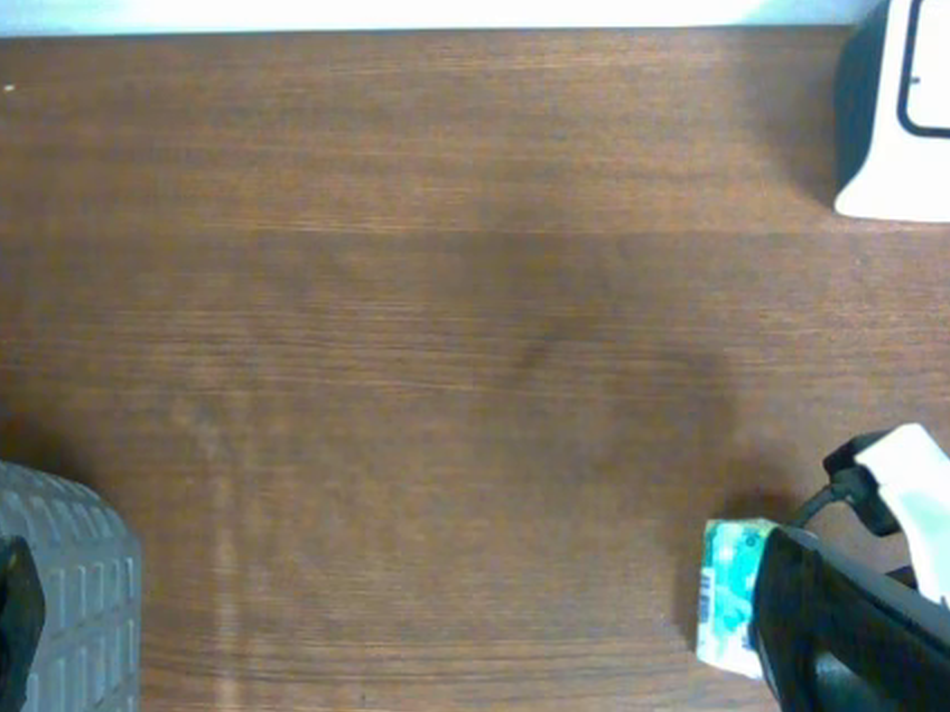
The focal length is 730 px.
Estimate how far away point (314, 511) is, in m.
0.433
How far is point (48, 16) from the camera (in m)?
0.508
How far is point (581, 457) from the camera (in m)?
0.434
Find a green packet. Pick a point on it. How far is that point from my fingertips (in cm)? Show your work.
Where the fingertips would meet: at (395, 573), depth ≈ 9.5 cm
Green packet: at (738, 538), depth ≈ 40.0 cm
Ahead = object depth − fingertip depth = 40.0 − 9.5 = 30.5 cm
Right of the fingertips ≈ 18.6 cm
Down from the fingertips ≈ 8.9 cm
Straight-line distance = √(ahead² + right² + down²) = √(30.5² + 18.6² + 8.9²) = 36.8 cm
